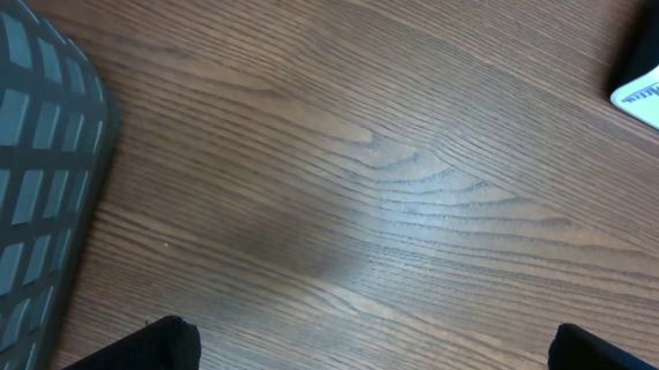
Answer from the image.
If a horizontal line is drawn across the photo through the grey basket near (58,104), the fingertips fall below it.
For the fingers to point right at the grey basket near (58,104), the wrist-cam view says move up.
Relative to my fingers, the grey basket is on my left.
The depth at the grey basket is 181 mm.
